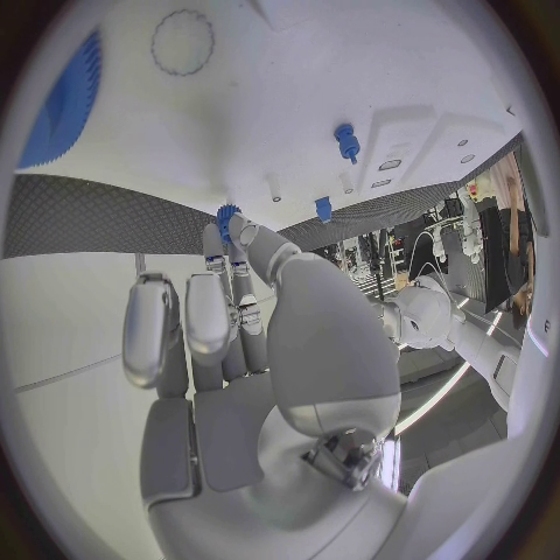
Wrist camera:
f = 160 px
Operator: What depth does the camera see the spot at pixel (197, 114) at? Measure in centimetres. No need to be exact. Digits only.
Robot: 6
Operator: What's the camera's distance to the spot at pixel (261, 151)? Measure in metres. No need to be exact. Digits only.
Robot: 0.10
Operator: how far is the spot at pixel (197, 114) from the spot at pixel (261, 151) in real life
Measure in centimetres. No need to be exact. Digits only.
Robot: 5
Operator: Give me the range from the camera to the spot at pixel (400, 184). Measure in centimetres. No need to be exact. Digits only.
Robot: 16
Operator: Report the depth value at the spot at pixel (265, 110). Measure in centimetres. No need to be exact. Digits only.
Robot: 7
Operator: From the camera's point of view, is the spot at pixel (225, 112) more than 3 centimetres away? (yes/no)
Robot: Yes
